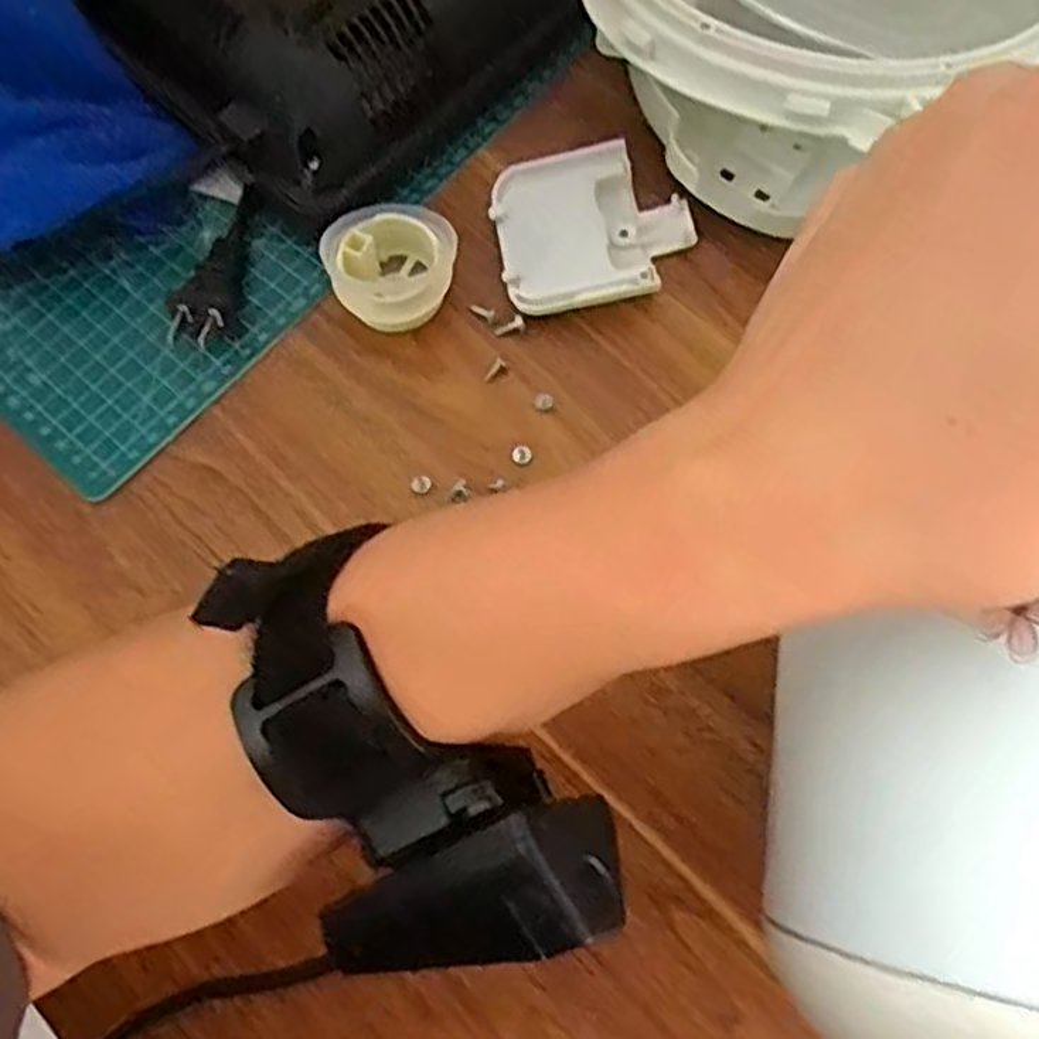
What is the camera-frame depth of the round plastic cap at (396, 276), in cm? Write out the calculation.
Edges: (318, 253), (458, 253)
Actual span parallel to the image plane: about 5.6 cm
Span in pixels = 458 - 318 = 140 px
Focal length: about 950 px
Depth = focal length * actual span / span in pixels = 950 * 5.6 / 140 = 38.0 cm
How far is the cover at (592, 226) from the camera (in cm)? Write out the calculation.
Edges: (499, 252), (689, 205)
Actual span parallel to the image plane: about 8.0 cm
Span in pixels = sqrt((689 - 499)^2 + (252 - 205)^2) = 196 px
Depth = focal length * actual span / span in pixels = 950 * 8.0 / 196 = 38.8 cm
